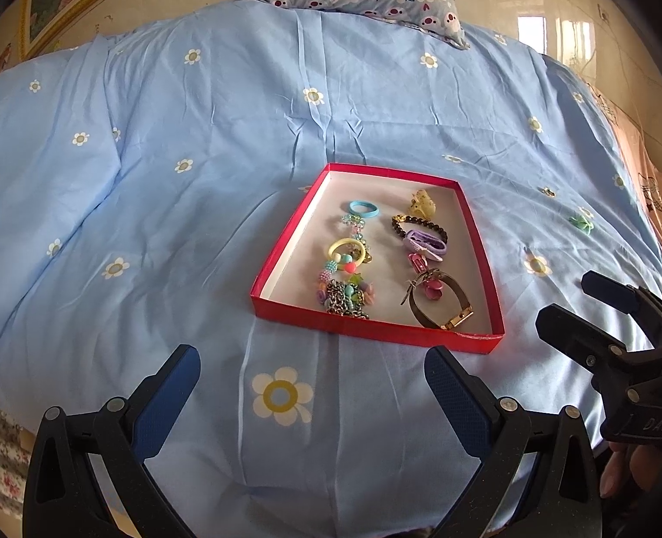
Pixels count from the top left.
[request] I need to know: is the spot at pixel (291, 365) nearer the camera than the spot at pixel (289, 293) is? Return a boolean.
[reply] true
[request] Tell me the distance from the camera to the spot at pixel (392, 474). Give it in millimeters. A rough figure will do.
[reply] That's 131 millimeters.
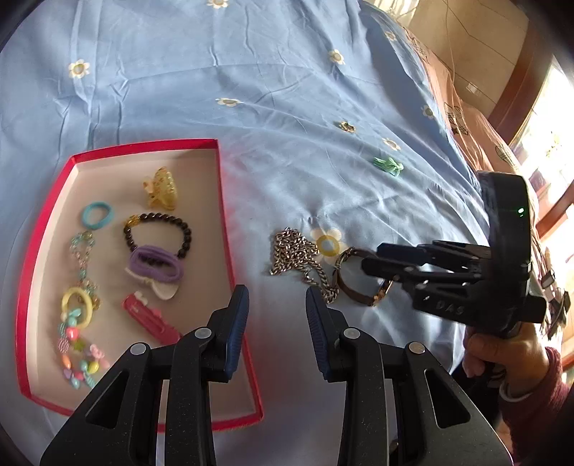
[request] I need to know: is the spot at pixel (351, 352) nearer the camera than the spot at pixel (291, 389) is? Return a boolean.
[reply] true
[request] Tell me the distance from the camera to the spot at pixel (379, 225). Give it in millimeters. A rough figure will do.
[reply] That's 249 millimeters.
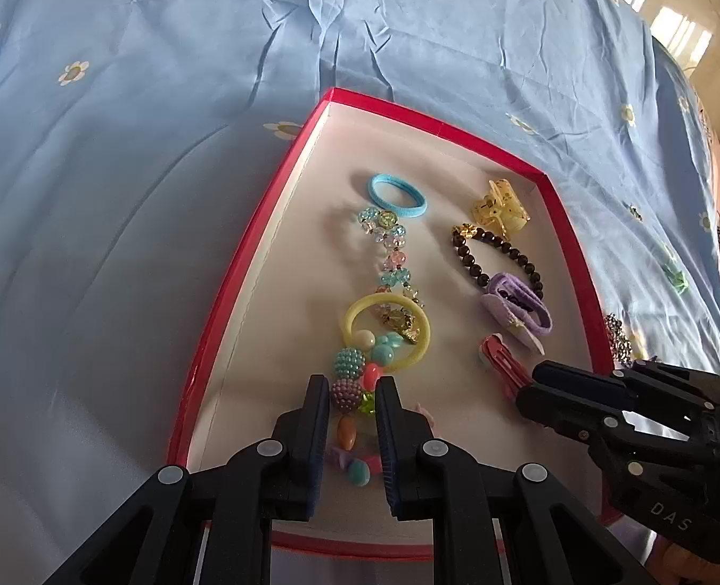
[request] I need to know: is the spot at pixel (535, 293) nearer the camera than the spot at pixel (280, 533) is? Return a boolean.
[reply] false
[request] Tell me the distance from the camera to the spot at pixel (264, 80). Give it in millimeters. A rough figure will do.
[reply] That's 285 millimeters.
